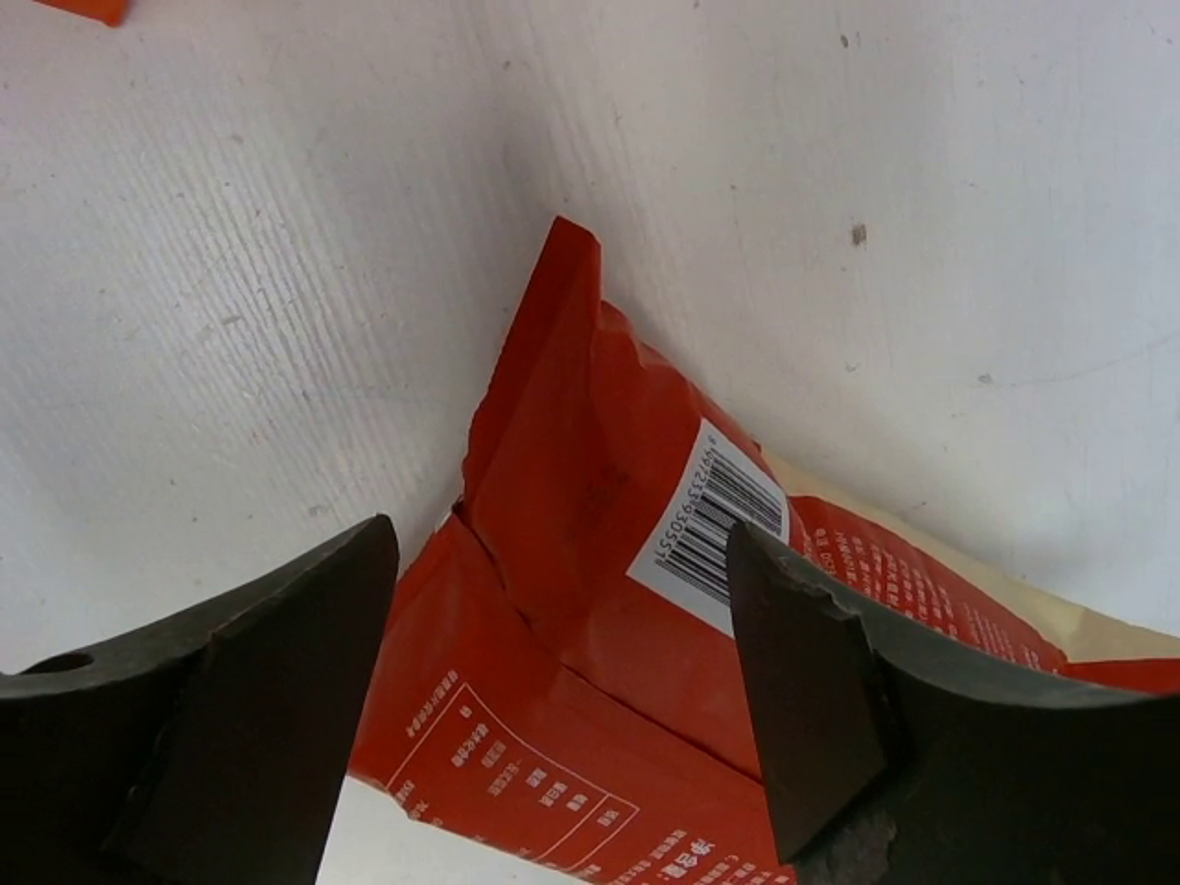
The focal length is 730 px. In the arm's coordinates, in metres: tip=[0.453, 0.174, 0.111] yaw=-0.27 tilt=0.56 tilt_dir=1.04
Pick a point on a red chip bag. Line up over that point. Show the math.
Red chip bag: at (555, 714)
Going straight down, the gripper lands at: (549, 494)
Error right in the image ≈ 0.000 m
Error up in the image ≈ -0.056 m
Image right, in the arm's axes = (cos(yaw), sin(yaw)) = (cos(-0.27), sin(-0.27)) = (0.964, -0.267)
Image up, in the arm's axes = (-sin(yaw), cos(yaw)) = (0.267, 0.964)
Move = error right × image right + error up × image up = 0.000 × (0.964, -0.267) + (-0.056) × (0.267, 0.964) = (-0.015, -0.054) m
Target = tip + move = (0.453, 0.174) + (-0.015, -0.054) = (0.438, 0.120) m
Distance to move = √((-0.015)² + (-0.054)²) = 0.056 m
Lined up to begin with (within 0.02 m)? 0.056 ≥ 0.02, so no
